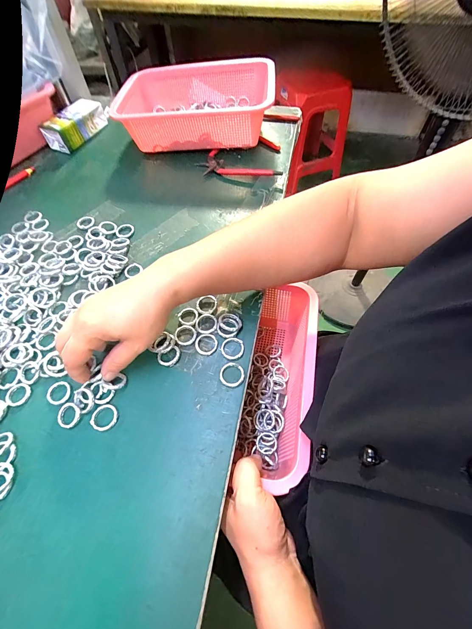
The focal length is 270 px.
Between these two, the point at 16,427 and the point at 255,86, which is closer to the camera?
the point at 16,427

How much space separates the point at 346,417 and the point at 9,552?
0.278 meters

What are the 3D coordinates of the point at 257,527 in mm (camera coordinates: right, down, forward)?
(17, 169, 216)

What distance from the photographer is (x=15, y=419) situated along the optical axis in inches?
10.39

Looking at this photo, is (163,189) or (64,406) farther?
(163,189)

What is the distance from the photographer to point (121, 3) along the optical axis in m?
0.988

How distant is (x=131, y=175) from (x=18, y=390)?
1.213ft

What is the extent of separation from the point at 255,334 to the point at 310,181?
1497 millimetres

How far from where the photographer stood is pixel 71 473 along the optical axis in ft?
0.786

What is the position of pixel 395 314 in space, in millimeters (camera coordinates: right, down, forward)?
(106, 0, 182)

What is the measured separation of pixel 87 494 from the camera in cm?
23.0

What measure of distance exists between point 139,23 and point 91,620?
194.3 centimetres

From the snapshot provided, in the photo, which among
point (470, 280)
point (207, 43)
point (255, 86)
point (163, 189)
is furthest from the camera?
point (207, 43)

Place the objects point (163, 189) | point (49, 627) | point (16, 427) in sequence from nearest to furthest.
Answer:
point (49, 627) < point (16, 427) < point (163, 189)

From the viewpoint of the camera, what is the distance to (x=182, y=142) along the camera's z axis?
0.463m

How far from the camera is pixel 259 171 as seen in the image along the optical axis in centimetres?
43.3

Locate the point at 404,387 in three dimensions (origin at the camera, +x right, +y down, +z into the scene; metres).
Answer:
(0.095, 0.041, 0.153)

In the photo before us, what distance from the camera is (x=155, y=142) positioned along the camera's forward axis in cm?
46.7

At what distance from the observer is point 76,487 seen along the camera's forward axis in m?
0.233

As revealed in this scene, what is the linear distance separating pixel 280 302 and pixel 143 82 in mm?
472

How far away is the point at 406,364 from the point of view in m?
0.158

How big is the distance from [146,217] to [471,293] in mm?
397
